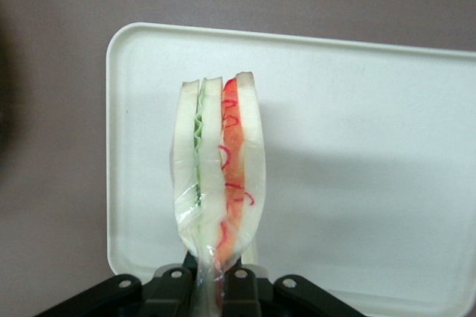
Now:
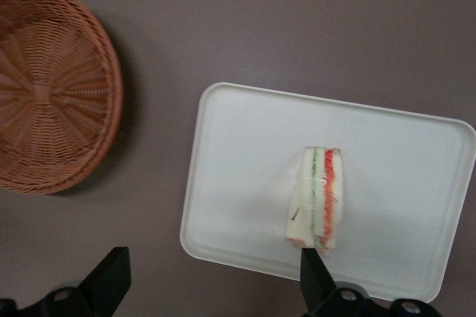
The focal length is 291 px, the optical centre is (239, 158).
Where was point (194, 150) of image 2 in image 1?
[110, 133]
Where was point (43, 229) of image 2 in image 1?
out of view
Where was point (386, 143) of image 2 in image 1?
[395, 100]
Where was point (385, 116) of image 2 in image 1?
[392, 57]
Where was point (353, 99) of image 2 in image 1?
[343, 33]
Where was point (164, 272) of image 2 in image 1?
hidden
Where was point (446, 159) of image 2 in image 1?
out of view
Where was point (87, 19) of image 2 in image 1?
out of view
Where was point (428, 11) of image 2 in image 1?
out of view
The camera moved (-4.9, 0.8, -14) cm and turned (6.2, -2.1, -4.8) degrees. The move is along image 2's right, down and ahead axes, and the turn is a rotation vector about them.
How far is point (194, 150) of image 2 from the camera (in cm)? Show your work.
Match in image 1: (110, 133)
Lens distortion: small
With the camera's turn undone = (110, 133) rotated by (-6.2, 2.1, 4.8) degrees = (124, 155)
Disparity in x = 124 - 194 = -70 px
Pixels from centre = 124 - 239 = -115 px
Depth = (focal length * move right - pixels from centre * move ahead) / disparity = (291 * (-4.9) - (-115) * (-14)) / (-70) = (-1425.9 - 1610) / (-70) = -3035.9 / (-70) = 43.4 cm
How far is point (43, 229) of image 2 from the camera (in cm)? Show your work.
Match in image 1: out of view, so can't triangulate
Estimated depth ≈ 48.3 cm
